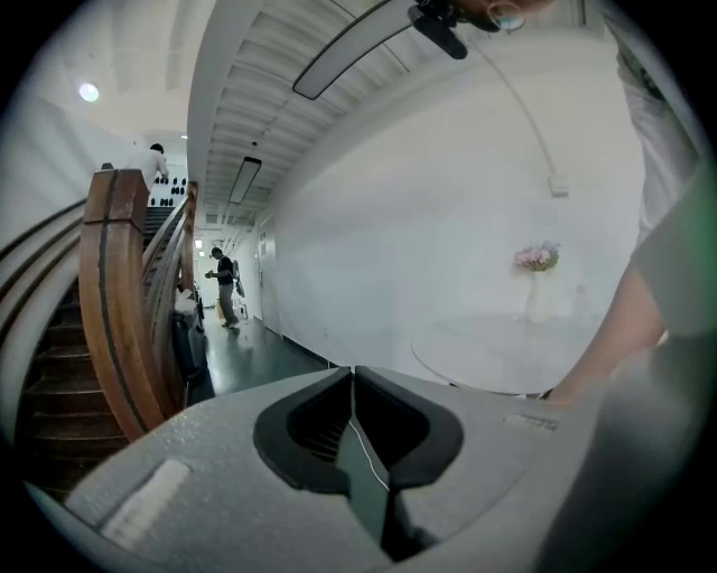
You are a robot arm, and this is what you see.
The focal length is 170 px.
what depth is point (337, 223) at 148.1 centimeters
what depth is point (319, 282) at 172.7 centimeters
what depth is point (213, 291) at 481.0 centimeters
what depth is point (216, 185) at 217.1 centimeters
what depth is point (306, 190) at 184.7 centimeters
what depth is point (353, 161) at 129.6 centimeters
